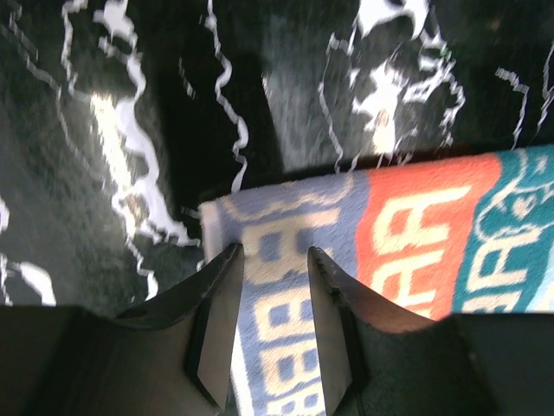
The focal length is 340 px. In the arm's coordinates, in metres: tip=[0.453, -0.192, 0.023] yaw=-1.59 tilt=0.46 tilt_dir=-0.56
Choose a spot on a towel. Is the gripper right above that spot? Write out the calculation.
Towel: pixel (445, 236)
Going straight down, the gripper lands at: (273, 253)
Offset right in the picture ≈ 0.088 m
Offset up in the picture ≈ -0.001 m
Picture right, in the arm's axes = (cos(yaw), sin(yaw)) = (cos(-1.59), sin(-1.59)) = (-0.019, -1.000)
Picture up, in the arm's axes = (-sin(yaw), cos(yaw)) = (1.000, -0.019)
Move = offset right * picture right + offset up * picture up = 0.088 * (-0.019, -1.000) + (-0.001) * (1.000, -0.019) = (-0.003, -0.088) m
Goal = tip + move = (0.453, -0.192) + (-0.003, -0.088) = (0.450, -0.280) m
Length of the move = sqrt((-0.003)^2 + (-0.088)^2) = 0.088 m
Lined up (within 0.02 m)? 0.088 >= 0.02, so no
